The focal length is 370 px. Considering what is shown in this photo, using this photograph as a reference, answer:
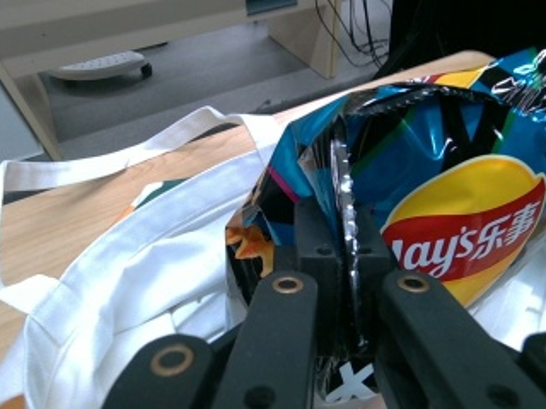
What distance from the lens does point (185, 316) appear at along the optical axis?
0.251 m

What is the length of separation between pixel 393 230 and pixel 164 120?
155.9cm

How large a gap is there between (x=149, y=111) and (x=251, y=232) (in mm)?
1596

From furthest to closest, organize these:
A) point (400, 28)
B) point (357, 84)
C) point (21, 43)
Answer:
point (357, 84) → point (400, 28) → point (21, 43)

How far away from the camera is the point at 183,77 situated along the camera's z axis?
5.851ft

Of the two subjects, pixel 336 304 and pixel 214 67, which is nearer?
pixel 336 304

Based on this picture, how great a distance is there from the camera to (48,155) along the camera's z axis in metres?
1.338

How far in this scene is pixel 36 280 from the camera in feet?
0.674

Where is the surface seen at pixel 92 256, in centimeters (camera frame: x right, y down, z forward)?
(-11.0, 3.2, 23.1)

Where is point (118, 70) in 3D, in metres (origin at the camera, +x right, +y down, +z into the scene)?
(-0.679, -0.590, 1.654)

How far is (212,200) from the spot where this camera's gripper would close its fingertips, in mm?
169

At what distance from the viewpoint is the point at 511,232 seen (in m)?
0.103

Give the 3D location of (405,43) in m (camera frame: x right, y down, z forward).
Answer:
(0.495, -0.603, 1.359)

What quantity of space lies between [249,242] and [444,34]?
59.48 inches

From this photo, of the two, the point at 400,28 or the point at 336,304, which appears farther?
the point at 400,28

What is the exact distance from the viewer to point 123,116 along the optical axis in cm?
157.7

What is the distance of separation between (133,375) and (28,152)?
4.881 feet

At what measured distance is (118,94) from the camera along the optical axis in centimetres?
170.0

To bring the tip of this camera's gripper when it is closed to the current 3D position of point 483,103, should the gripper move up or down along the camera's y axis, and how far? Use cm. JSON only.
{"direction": "up", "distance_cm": 3.3}

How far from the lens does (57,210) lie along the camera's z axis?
0.356m

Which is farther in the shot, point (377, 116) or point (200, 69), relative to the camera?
point (200, 69)

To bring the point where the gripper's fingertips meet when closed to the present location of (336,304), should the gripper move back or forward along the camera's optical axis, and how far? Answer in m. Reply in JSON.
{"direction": "back", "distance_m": 0.031}

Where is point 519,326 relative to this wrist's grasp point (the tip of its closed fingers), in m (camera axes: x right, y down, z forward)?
(0.115, 0.057, 0.075)

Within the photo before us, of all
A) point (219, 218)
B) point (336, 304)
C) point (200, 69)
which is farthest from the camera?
point (200, 69)

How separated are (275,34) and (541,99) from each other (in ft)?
6.897

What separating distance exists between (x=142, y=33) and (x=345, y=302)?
1.372 metres

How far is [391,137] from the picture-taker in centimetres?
9.4
